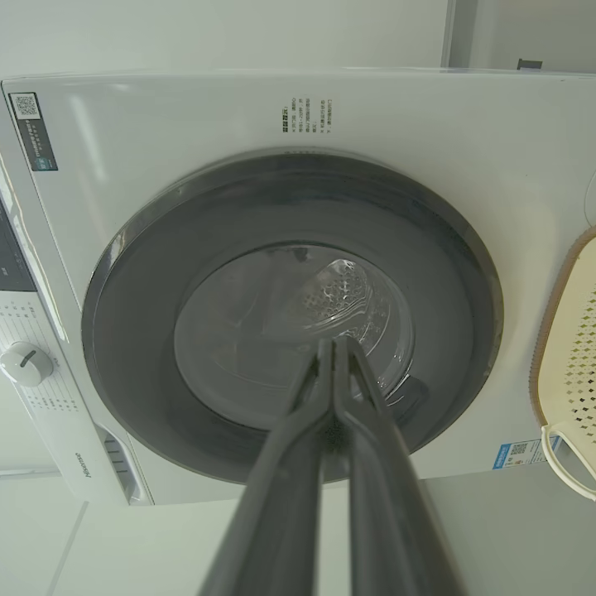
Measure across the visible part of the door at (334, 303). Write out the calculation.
Physical size ≈ 43.6 cm
Opposite edges: (84, 350), (495, 273)
Size in pixels = √((495 - 84)² + (350 - 273)²) = 418 px
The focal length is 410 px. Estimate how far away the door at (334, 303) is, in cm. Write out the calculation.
Depth = focal length × physical size / size in pixels = 410 × 43.6 / 418 = 42.8 cm
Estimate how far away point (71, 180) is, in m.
0.363
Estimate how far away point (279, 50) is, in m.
0.816
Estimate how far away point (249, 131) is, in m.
0.368
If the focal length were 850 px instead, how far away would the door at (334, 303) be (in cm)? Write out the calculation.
Depth = focal length × physical size / size in pixels = 850 × 43.6 / 418 = 88.7 cm
